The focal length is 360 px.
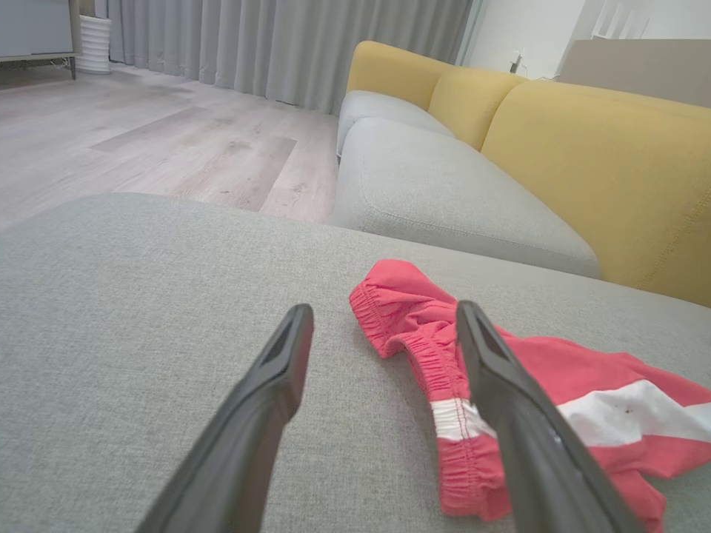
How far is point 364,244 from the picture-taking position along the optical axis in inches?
17.34

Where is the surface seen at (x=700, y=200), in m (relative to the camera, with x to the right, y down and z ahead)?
(0.642, -0.124, 0.615)

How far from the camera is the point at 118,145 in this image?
158.7 centimetres

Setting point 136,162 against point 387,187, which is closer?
point 387,187

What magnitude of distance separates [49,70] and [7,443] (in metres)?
3.290

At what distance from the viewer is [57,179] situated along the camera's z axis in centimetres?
121.0

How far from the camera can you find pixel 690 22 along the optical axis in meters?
1.297

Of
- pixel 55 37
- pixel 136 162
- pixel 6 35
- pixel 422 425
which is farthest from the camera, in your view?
pixel 55 37

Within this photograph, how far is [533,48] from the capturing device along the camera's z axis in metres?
1.951

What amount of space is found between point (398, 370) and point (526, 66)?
2.306 m

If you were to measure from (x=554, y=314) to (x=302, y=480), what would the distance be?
1.015 feet

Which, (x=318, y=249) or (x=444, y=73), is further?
(x=444, y=73)

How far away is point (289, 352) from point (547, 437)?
0.057m

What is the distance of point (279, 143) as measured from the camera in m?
2.219

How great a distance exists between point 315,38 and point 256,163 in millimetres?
2144

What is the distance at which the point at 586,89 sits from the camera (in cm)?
110.2

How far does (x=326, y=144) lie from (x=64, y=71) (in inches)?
74.82

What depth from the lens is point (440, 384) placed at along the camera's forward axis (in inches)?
7.84

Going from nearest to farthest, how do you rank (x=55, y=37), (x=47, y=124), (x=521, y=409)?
(x=521, y=409) → (x=47, y=124) → (x=55, y=37)

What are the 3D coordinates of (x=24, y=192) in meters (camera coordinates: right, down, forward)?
(-0.970, -0.219, 1.100)

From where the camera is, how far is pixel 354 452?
7.95 inches

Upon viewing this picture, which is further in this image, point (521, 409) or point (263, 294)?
point (263, 294)

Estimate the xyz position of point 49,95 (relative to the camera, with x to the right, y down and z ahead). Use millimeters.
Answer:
(-1621, -908, 1995)
